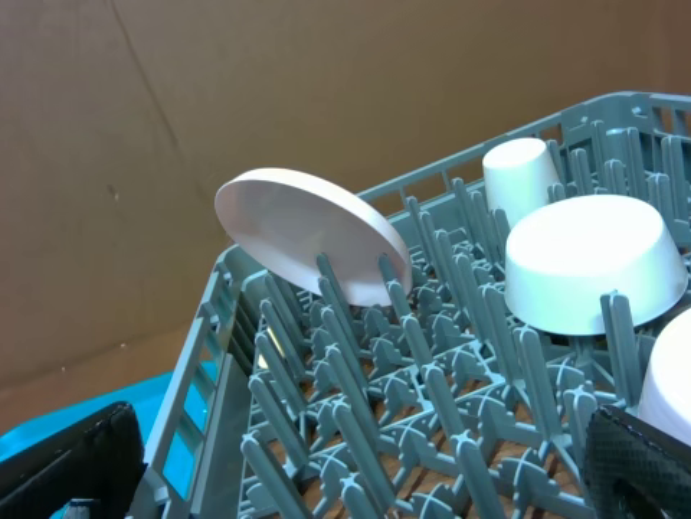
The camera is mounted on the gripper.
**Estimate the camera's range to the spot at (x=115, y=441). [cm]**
roughly 8.7 cm

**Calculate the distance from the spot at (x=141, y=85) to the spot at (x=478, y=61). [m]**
roughly 0.393 m

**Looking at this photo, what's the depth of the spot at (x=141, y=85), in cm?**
roughly 53.8 cm

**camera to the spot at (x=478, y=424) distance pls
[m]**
roughly 0.290 m

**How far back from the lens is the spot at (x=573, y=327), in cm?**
roughly 28.7 cm

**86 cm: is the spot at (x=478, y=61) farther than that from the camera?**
no

